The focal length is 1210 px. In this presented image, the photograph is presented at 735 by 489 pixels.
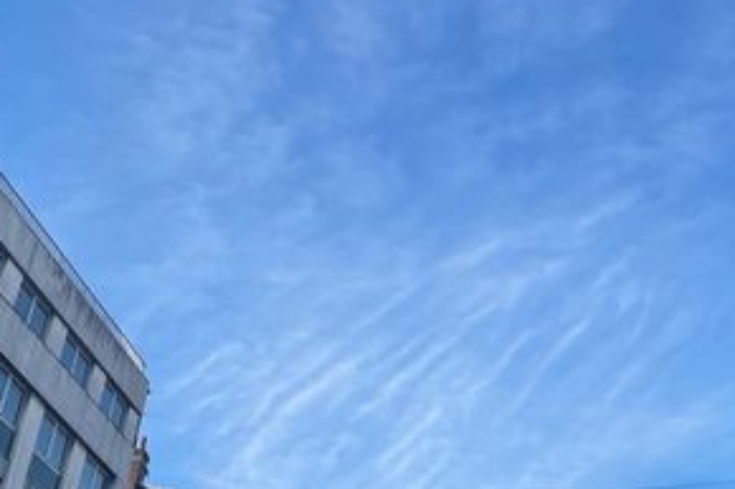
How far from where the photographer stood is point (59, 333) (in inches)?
1730

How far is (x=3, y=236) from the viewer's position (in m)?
40.1

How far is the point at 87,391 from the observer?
46089 millimetres

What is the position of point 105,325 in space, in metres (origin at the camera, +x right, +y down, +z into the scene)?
(-10.23, 3.16, 47.75)

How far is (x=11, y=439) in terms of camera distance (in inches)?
1595

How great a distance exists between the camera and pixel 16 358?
133ft

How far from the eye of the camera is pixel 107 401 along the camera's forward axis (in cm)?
4793

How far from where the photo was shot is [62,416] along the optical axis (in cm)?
4367

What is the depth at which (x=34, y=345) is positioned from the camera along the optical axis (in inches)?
1643

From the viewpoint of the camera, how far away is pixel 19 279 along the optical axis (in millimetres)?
41120
